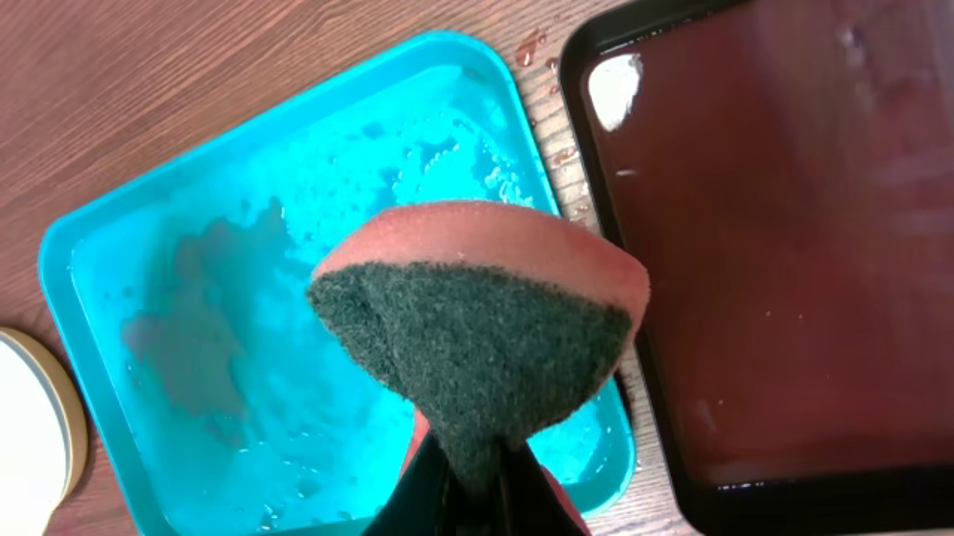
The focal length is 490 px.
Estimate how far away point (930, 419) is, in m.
0.24
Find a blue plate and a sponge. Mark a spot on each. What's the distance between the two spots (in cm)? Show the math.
Blue plate: at (257, 434), depth ≈ 36.8 cm
Sponge: at (474, 298), depth ≈ 7.1 cm
Offset across the image ≈ 20.7 cm
Depth offset = 36.8 − 7.1 = 29.7 cm
Total distance = √(offset across the image² + depth offset²) = √(20.7² + 29.7²) = 36.2 cm
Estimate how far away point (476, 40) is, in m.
0.27
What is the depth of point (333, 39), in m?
0.31
